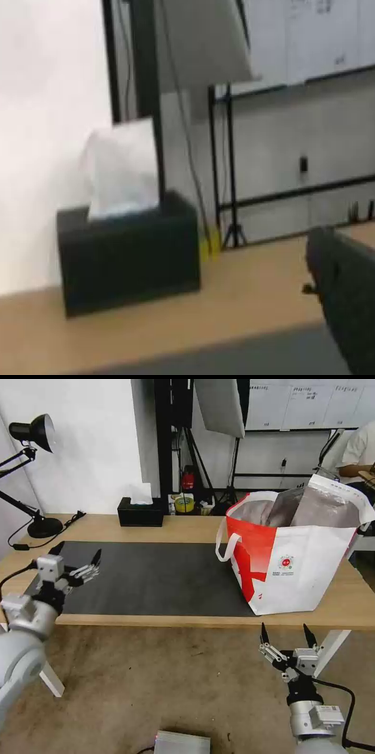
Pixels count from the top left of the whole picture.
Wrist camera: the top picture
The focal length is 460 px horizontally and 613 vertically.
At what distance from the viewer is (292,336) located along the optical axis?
1.802 feet

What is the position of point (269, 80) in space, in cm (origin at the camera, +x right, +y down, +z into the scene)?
(46.6, -46.9, 297.8)

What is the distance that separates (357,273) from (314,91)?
316.8 centimetres

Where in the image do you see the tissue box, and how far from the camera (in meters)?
(129, 255), 0.651 meters

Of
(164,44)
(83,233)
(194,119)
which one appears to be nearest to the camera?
(83,233)

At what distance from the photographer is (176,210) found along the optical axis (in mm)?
679

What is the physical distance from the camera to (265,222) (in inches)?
124.55

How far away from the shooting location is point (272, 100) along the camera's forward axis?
10.143ft

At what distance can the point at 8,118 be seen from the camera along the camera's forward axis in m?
0.701

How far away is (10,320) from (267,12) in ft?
8.395

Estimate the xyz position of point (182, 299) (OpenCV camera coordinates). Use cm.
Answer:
(-0.8, 12.0, 66.3)

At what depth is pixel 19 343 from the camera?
58.2 cm

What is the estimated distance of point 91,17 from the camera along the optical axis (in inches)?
28.26

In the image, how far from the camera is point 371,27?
10.275 feet

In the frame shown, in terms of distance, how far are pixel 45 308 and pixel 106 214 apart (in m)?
0.144

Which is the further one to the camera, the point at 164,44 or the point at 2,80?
the point at 164,44

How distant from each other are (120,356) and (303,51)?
8.847 ft

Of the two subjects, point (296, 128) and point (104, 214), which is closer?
point (104, 214)
